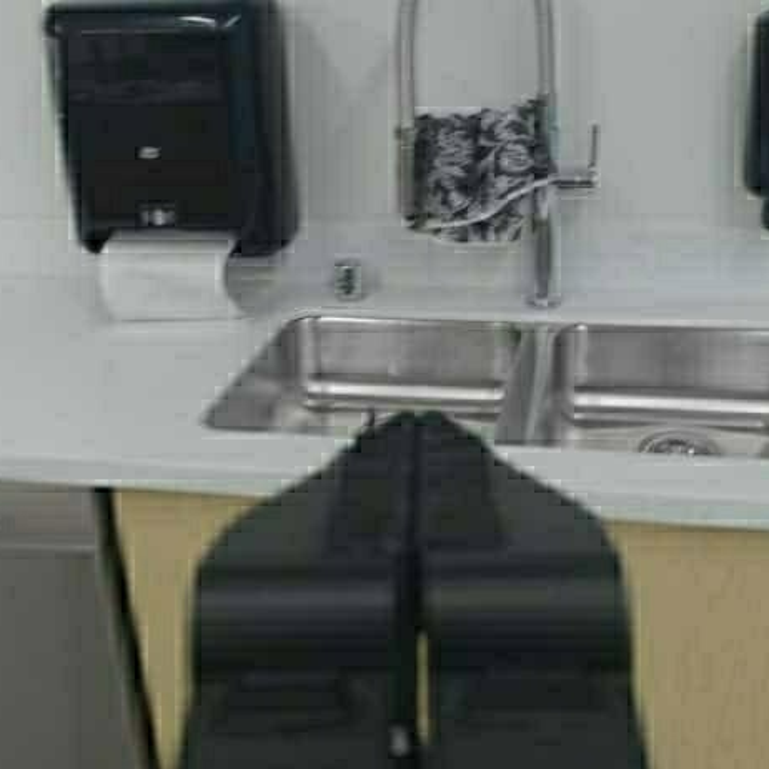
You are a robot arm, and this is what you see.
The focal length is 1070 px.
Is the cloth's width under 0.07 m?
No.

